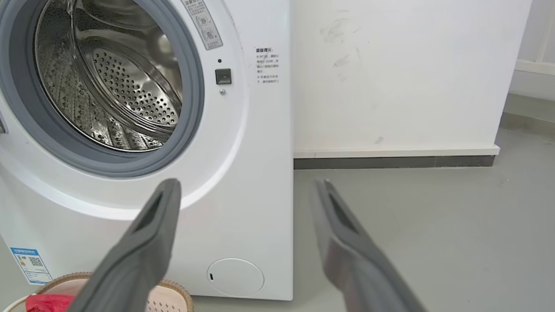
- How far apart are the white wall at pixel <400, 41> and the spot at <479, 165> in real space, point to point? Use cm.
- I get 51.0 cm.
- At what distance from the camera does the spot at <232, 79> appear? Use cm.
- Approximately 46.8 cm.
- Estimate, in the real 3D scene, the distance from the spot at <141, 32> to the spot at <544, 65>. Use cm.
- My estimate is 147.5 cm.
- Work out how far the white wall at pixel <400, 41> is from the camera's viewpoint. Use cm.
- That's 98.5 cm.
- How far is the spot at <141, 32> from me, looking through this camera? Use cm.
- Close to 79.3 cm.
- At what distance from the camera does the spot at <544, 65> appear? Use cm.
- Depth: 135.9 cm.
